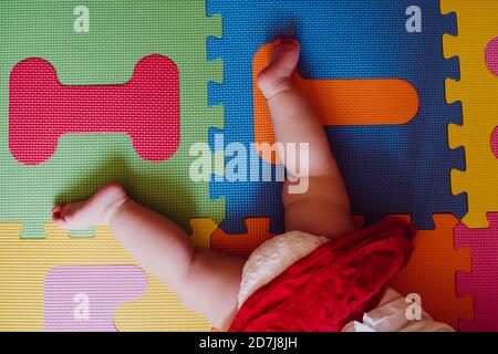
real length of the pink foam mat piece at (93, 110) - 0.210 meters
measured depth of the pink foam mat piece at (93, 110) - 0.973 meters
